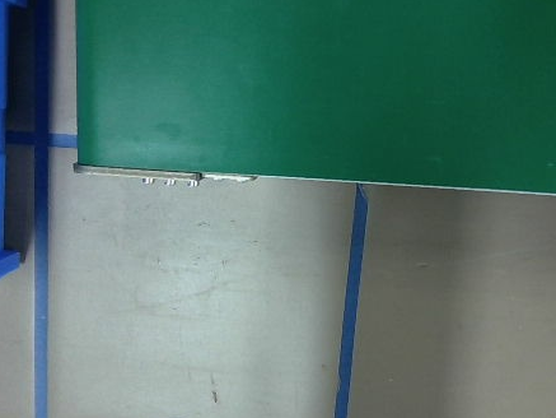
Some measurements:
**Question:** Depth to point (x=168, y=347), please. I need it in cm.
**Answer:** about 48.8 cm

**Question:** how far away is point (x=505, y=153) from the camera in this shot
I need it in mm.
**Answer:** about 373 mm

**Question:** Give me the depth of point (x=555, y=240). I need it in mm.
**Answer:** about 443 mm

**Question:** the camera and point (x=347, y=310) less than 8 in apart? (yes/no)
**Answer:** no

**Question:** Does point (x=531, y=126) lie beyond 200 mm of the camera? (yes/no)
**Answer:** yes

